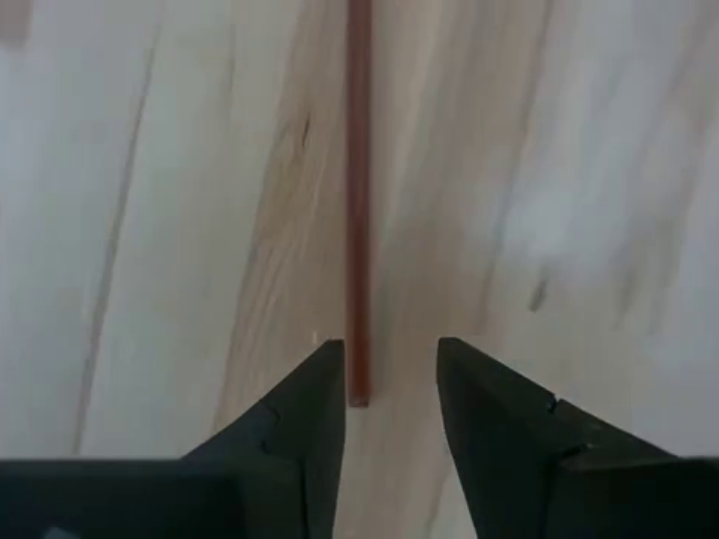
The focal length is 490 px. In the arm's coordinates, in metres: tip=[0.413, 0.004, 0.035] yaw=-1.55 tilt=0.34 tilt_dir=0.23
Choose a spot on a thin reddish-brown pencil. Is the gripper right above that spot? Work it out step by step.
Thin reddish-brown pencil: pixel (357, 195)
Spot straight below the gripper: (389, 324)
Gap right in the picture: about -0.011 m
Gap up in the picture: about 0.041 m
Picture right, in the arm's axes = (cos(yaw), sin(yaw)) = (cos(-1.55), sin(-1.55)) = (0.021, -1.000)
Picture up, in the arm's axes = (-sin(yaw), cos(yaw)) = (1.000, 0.021)
Move = gap right * picture right + gap up * picture up = -0.011 * (0.021, -1.000) + 0.041 * (1.000, 0.021) = (0.041, 0.012) m
Target = tip + move = (0.413, 0.004) + (0.041, 0.012) = (0.454, 0.016) m
Length of the move = sqrt(0.041^2 + 0.012^2) = 0.043 m
Lined up (within 0.02 m)? 0.043 >= 0.02, so no
